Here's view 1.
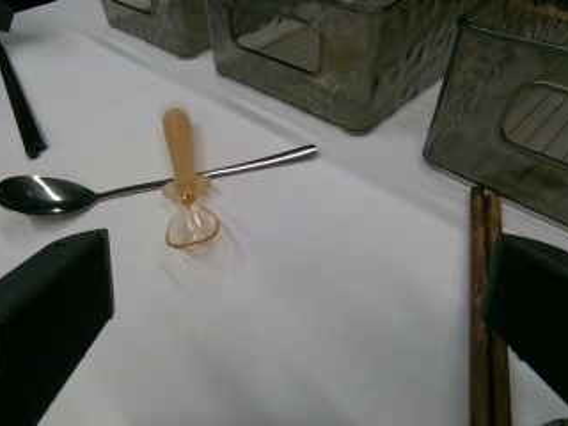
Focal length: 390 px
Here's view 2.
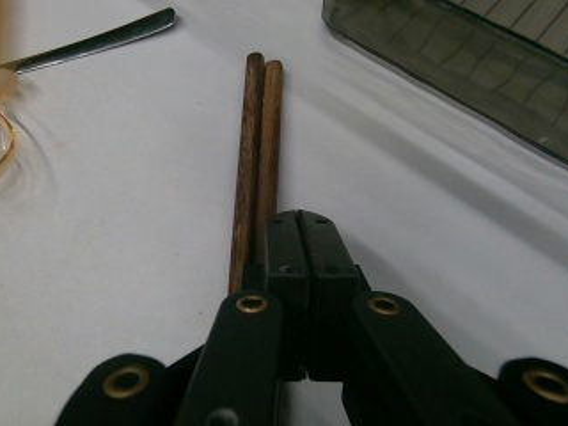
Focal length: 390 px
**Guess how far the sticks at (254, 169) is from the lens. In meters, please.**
0.129 metres from the camera.

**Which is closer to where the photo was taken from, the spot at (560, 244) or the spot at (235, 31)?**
Going with the spot at (560, 244).

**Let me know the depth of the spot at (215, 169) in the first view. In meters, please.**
Depth: 0.233 metres.

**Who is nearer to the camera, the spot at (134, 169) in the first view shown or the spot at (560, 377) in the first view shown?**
That's the spot at (560, 377) in the first view shown.

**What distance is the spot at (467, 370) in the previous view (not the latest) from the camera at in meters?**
0.149 metres.

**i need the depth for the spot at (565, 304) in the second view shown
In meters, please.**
About 0.111 metres from the camera.

